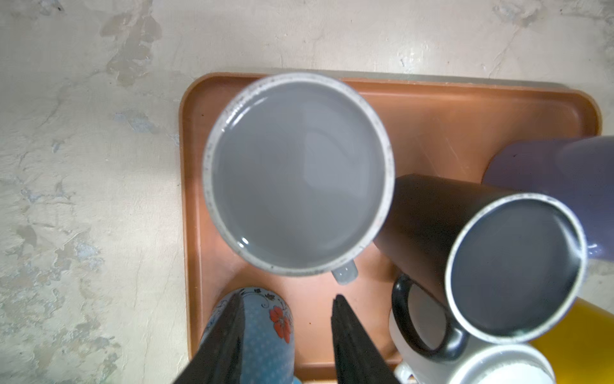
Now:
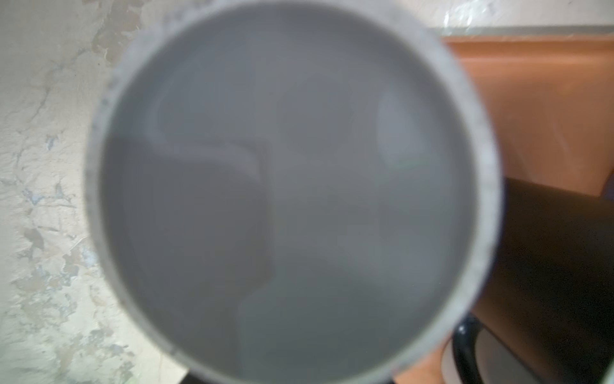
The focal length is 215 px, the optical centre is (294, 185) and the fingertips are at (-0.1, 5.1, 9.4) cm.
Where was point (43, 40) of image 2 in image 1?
[61, 61]
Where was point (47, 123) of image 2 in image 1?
[55, 129]
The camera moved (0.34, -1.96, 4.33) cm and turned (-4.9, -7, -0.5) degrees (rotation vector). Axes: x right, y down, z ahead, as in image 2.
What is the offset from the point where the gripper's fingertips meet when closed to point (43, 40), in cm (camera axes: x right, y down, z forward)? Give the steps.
In image 1: (61, 61)
Lens distortion: small
Corrected for the turn = (61, 61) rotated by (4.9, 7, 0.5) degrees = (103, 50)
Shift in x = 103 - 43 = 60 px
Pixels from centre = 103 - 294 = -191 px
Depth = (focal length * move right - pixels from centre * move ahead) / shift = (215 * 0.34 - (-191) * 4.33) / 60 = (73.1 - (-827.03)) / 60 = 900.13 / 60 = 15.0 cm
Right of the camera ~ -17.6 cm
Down from the camera ~ -9.5 cm
From the fingertips = (right, down, depth) - fingertips = (-17.6, -9.5, 15.0) - (-0.1, 5.1, 9.4) = (-17.5, -14.6, 5.6) cm
If I closed now, would that point be between the fingertips? no
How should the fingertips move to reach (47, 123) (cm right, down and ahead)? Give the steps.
In image 1: (55, 129)
Lens distortion: small
Corrected for the turn = (55, 129) rotated by (4.9, 7, 0.5) degrees = (103, 115)
Shift in x = 103 - 47 = 56 px
Pixels from centre = 103 - 294 = -191 px
Depth = (focal length * move right - pixels from centre * move ahead) / shift = (215 * 0.34 - (-191) * 4.33) / 56 = (73.1 - (-827.03)) / 56 = 900.13 / 56 = 16.1 cm
Right of the camera ~ -18.6 cm
Down from the camera ~ -4.4 cm
From the fingertips = (right, down, depth) - fingertips = (-18.6, -4.4, 16.1) - (-0.1, 5.1, 9.4) = (-18.5, -9.5, 6.7) cm
If I closed now, would that point be between the fingertips? no
